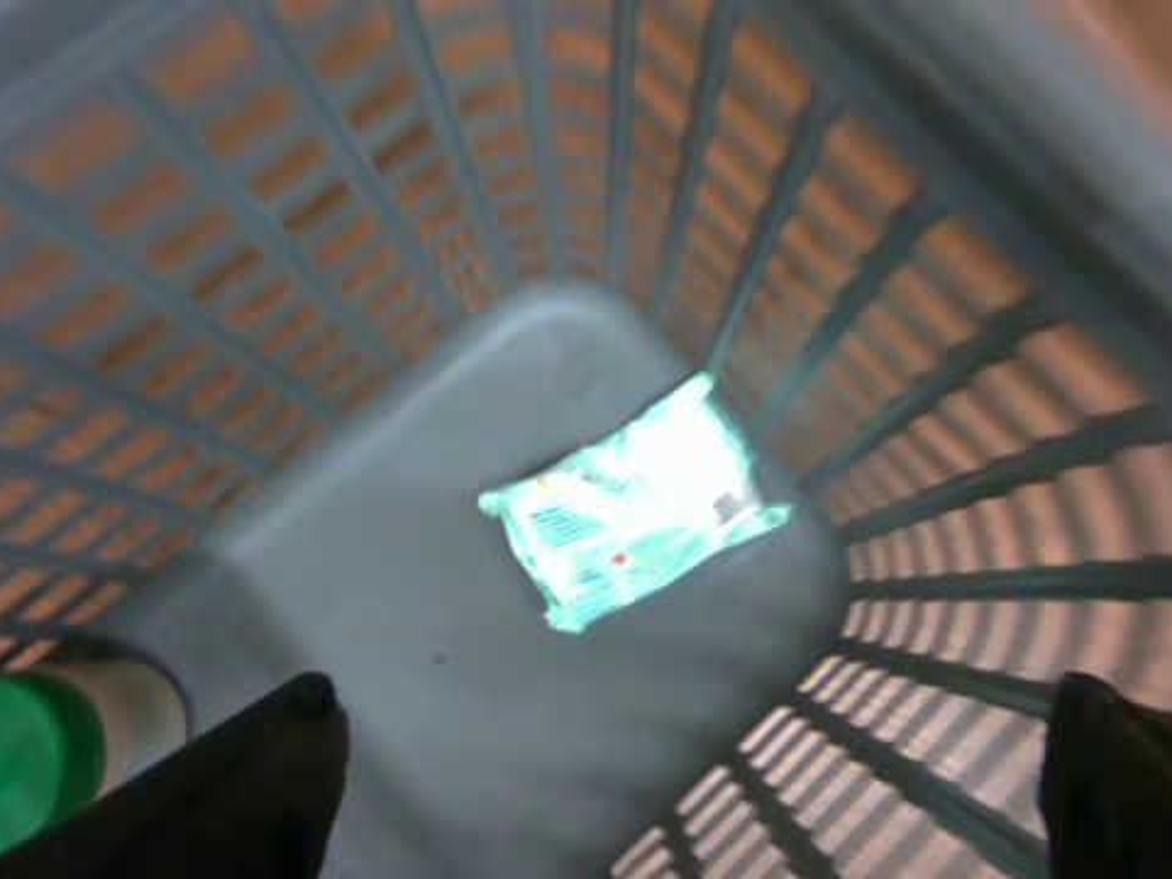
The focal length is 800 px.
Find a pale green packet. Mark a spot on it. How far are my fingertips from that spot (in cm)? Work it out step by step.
Where the fingertips would meet: pixel (648, 723), depth ≈ 9.5 cm
Pale green packet: pixel (645, 501), depth ≈ 36.9 cm
Forward = object depth − fingertip depth = 36.9 − 9.5 = 27.4 cm
Right of the fingertips ≈ -0.4 cm
Down from the fingertips ≈ -0.6 cm
Total distance = √(forward² + right² + down²) = √(27.4² + (-0.4)² + (-0.6)²) = 27.4 cm
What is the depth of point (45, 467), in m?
0.260
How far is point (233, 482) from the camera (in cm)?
34.5
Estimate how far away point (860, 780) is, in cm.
24.1
